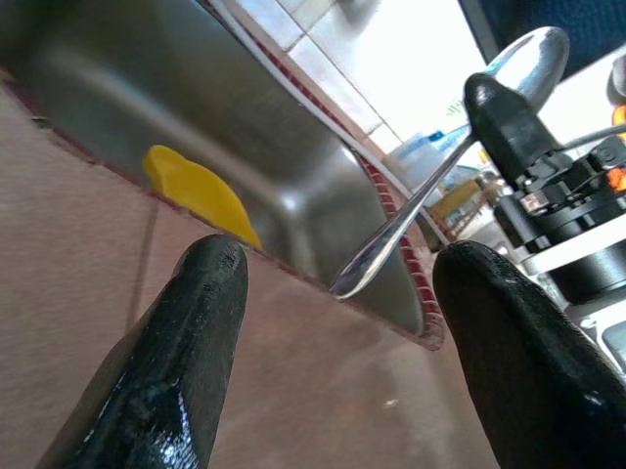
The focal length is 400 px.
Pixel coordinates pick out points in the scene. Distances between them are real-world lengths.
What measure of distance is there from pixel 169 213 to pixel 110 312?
0.06 meters

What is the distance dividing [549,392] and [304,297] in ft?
0.52

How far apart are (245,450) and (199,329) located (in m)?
0.09

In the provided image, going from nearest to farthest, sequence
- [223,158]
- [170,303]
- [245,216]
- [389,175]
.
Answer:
[170,303] → [245,216] → [223,158] → [389,175]

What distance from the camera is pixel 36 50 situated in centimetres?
31.9

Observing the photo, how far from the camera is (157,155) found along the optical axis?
35.5cm

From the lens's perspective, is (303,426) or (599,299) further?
(599,299)

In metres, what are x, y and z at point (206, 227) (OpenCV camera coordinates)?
(-0.051, -0.005, 0.181)

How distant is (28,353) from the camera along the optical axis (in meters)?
0.10

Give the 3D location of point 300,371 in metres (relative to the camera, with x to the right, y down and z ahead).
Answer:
(-0.008, 0.060, 0.176)

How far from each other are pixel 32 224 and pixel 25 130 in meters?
0.04

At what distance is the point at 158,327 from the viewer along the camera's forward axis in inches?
2.49

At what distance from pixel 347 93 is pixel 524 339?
56.2 centimetres

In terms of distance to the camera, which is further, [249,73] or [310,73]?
[310,73]

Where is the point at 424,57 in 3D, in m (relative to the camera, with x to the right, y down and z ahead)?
(0.152, -0.259, 0.562)

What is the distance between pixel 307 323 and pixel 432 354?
0.525ft

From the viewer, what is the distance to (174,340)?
0.201 feet

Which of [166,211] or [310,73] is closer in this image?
[166,211]

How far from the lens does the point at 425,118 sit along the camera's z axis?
597mm

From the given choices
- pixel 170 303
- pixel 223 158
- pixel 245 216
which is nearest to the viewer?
pixel 170 303

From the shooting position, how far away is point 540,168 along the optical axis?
0.675 feet

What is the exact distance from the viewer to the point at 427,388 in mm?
271

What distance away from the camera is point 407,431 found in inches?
8.57
